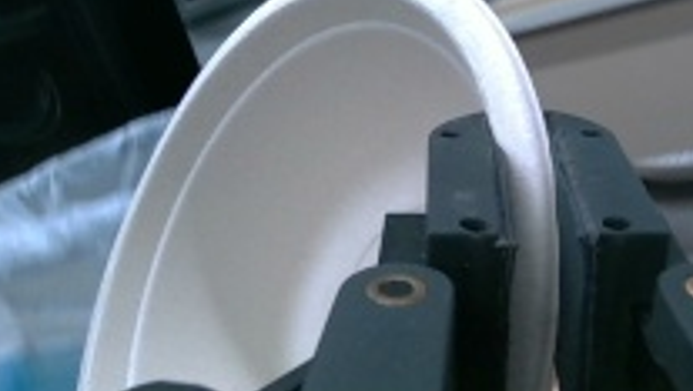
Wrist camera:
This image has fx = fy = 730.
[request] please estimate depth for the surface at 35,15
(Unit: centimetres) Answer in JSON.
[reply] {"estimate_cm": 171.9}
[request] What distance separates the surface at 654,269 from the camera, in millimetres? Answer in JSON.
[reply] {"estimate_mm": 74}
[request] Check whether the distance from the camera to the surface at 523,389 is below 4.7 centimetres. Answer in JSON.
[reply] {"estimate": false}
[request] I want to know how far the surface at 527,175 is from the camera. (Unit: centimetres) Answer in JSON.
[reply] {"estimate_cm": 9.3}
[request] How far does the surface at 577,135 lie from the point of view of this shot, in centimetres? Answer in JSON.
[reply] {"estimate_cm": 9.8}
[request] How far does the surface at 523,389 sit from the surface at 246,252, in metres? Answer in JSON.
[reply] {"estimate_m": 0.143}
